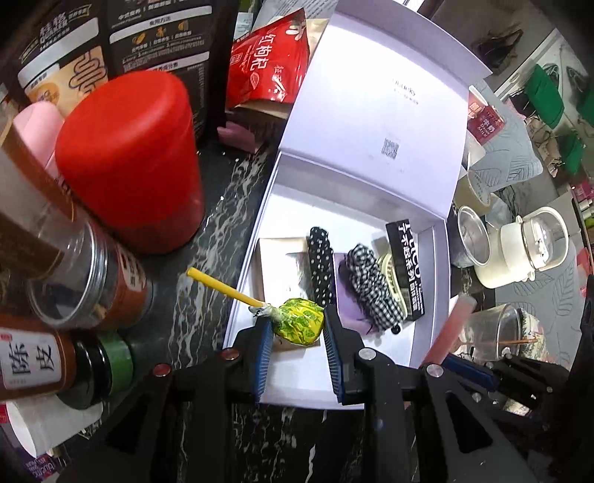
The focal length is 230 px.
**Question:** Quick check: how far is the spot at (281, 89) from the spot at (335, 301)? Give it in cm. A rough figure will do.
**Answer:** 22

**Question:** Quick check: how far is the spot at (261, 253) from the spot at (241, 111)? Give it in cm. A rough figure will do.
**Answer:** 16

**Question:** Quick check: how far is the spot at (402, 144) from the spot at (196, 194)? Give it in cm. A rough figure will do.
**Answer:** 22

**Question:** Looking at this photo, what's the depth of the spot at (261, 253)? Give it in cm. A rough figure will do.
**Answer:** 19

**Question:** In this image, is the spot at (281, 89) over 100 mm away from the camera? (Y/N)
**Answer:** Y

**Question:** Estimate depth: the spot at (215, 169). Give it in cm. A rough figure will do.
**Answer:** 25

